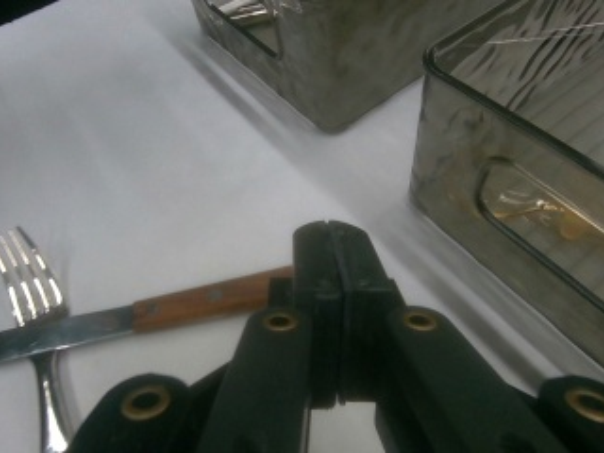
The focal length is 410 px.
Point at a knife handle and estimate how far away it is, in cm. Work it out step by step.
Location: (233, 297)
Opposite edges: (209, 286), (216, 315)
Apparent span = sqrt((216 - 209)^2 + (315 - 286)^2) = 30 px
True span ≈ 1.3 cm
Depth = focal length * true span / apparent span = 410 * 1.3 / 30 = 17.8 cm
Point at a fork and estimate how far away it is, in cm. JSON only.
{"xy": [27, 278], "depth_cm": 20.0}
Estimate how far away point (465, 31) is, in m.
0.136
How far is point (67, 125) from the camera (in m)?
0.258
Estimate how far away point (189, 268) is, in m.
0.192
